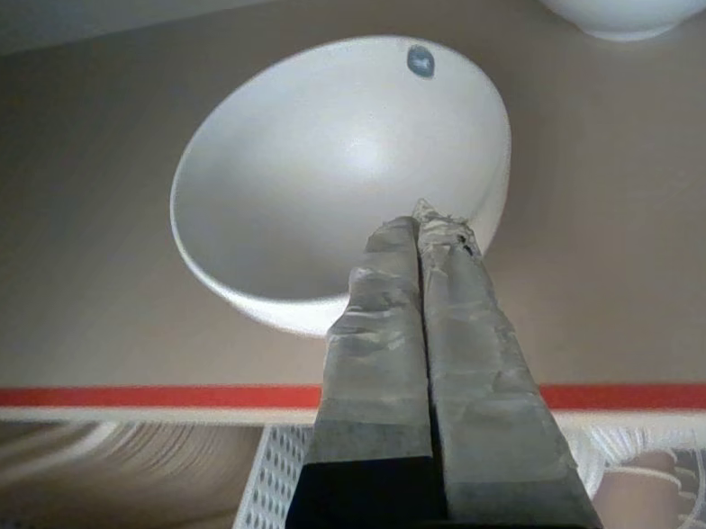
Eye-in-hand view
Q1. So how much further back is the red-edged shelf seen at [16, 244] than the dish seen at [320, 172], then in m? Digits only.
A1. 0.067

Q2. When you look at this picture and think about how far things are from the camera, which would you say is nearer, the point at [231, 164] or the point at [699, 354]?
A2. point at [699, 354]

Q3. How far away from the viewer does the point at [679, 456] sit in m? Digits only.
A3. 0.391

Q4. The point at [455, 173] — depth in m? Digits only.
A4. 0.222

